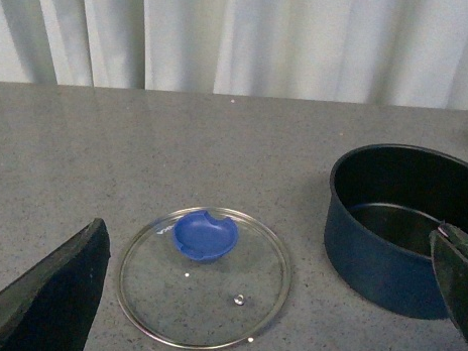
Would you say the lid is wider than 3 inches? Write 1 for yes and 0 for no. 1
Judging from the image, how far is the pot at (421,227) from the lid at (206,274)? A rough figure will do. 10 inches
